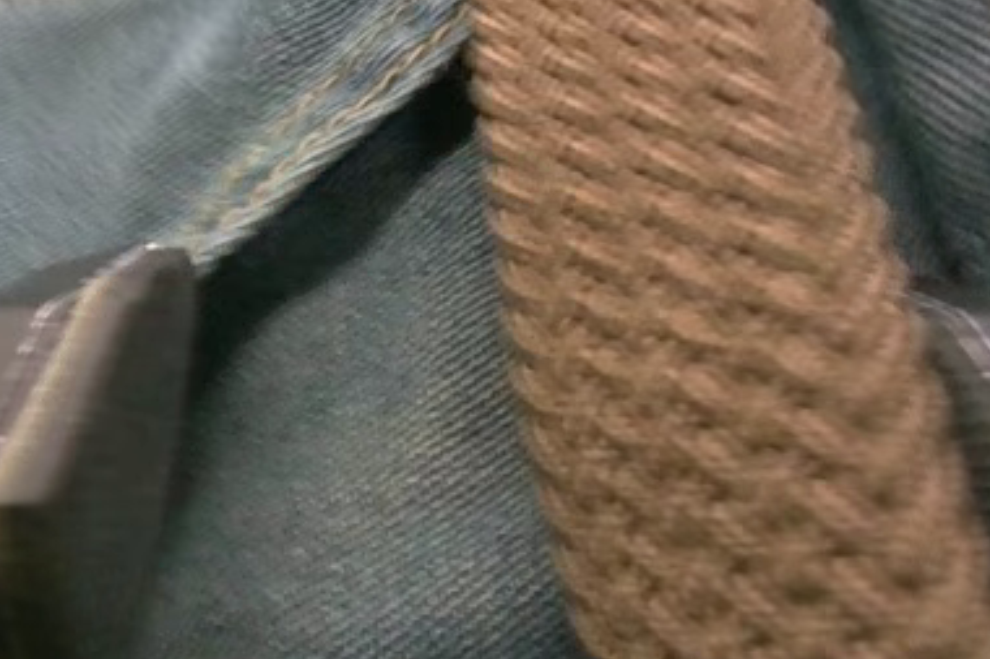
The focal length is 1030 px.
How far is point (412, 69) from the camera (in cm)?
10.3
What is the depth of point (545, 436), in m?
0.079
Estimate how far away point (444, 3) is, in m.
0.103
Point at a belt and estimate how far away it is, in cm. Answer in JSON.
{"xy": [696, 329], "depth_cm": 7.2}
